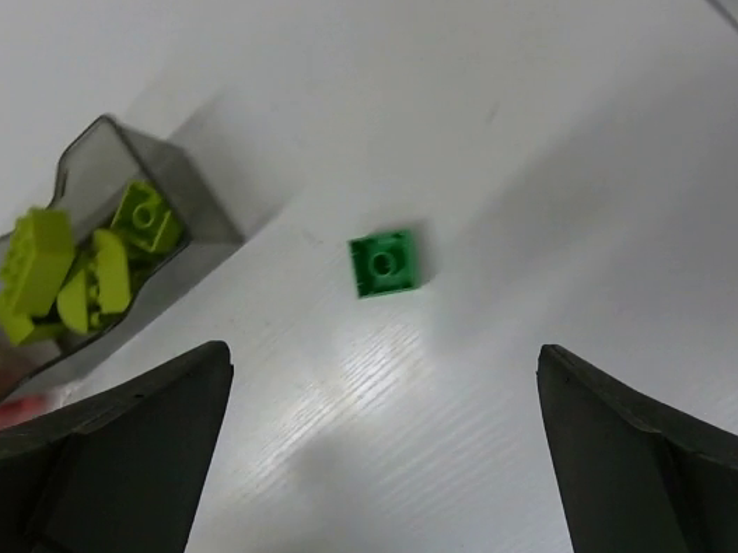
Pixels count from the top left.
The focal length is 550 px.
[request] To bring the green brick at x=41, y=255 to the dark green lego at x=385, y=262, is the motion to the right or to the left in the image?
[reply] right
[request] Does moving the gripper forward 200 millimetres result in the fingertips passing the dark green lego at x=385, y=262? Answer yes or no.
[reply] yes
